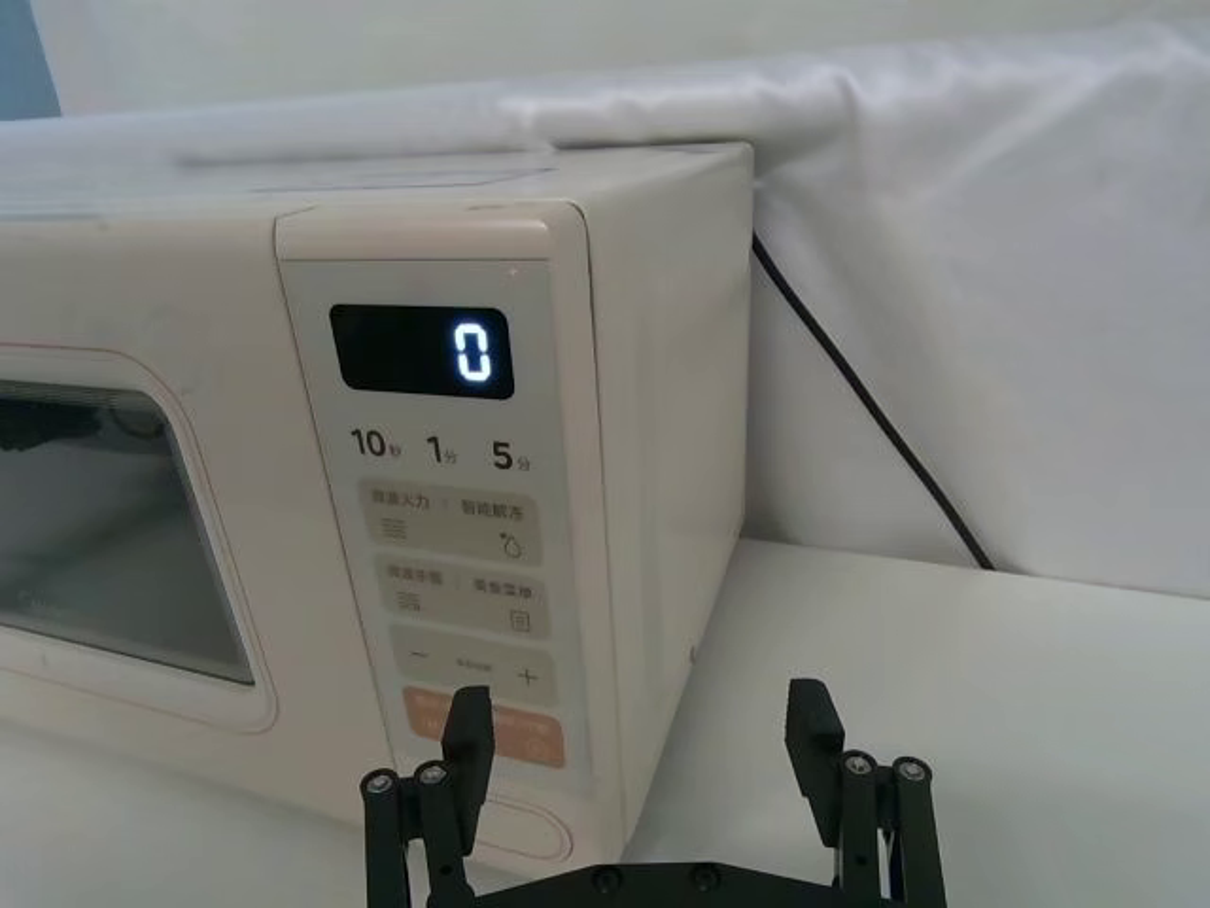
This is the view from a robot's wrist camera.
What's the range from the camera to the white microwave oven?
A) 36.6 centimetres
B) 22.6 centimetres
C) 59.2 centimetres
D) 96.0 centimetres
B
